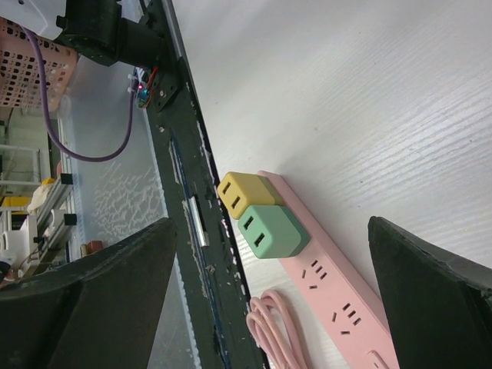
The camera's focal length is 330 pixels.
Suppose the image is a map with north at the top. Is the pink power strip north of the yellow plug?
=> no
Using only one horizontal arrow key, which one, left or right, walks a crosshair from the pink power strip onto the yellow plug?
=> left
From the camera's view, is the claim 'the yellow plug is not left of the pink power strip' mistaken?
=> yes
